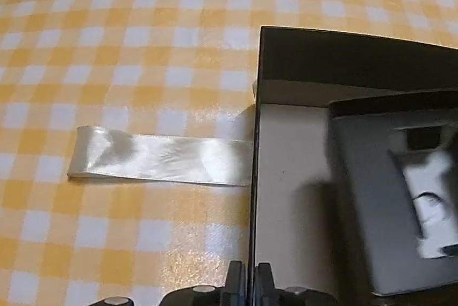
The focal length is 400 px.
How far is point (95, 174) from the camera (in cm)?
23.9
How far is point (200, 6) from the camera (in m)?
0.313
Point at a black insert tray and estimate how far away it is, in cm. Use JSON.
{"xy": [365, 173], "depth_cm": 17.9}
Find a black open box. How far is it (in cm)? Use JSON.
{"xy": [359, 53], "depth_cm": 22.8}
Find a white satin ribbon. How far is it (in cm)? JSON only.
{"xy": [160, 155], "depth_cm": 25.0}
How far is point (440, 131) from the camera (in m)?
0.187
